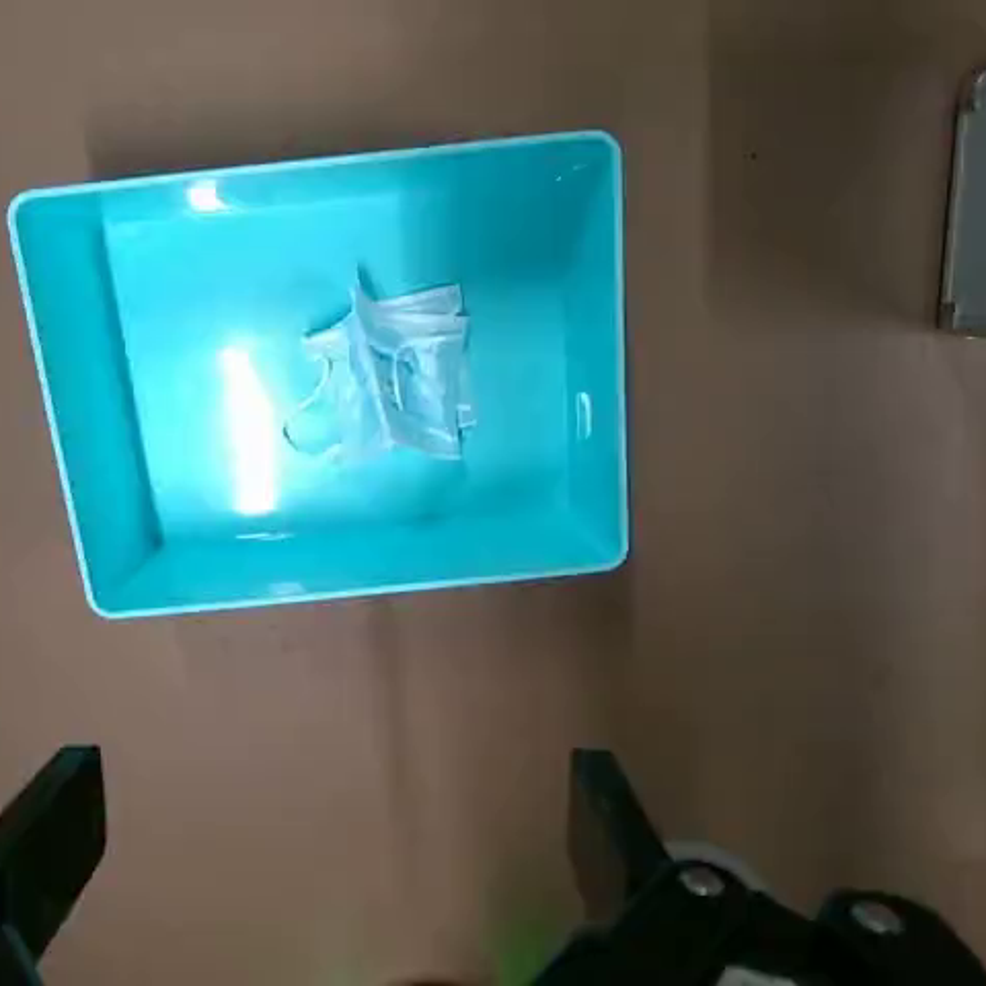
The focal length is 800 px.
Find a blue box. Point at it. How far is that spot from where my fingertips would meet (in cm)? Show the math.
Where the fingertips would meet: pixel (341, 762), depth ≈ 15.6 cm
Blue box: pixel (177, 288), depth ≈ 52.2 cm
Forward = object depth - fingertip depth = 52.2 - 15.6 = 36.6 cm
Right of the fingertips ≈ -12.7 cm
Down from the fingertips ≈ -19.2 cm
Distance = √(forward² + right² + down²) = √(36.6² + (-12.7)² + (-19.2)²) = 43.2 cm
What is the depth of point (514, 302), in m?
0.53
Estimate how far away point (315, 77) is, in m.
0.49
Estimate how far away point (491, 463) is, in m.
0.56
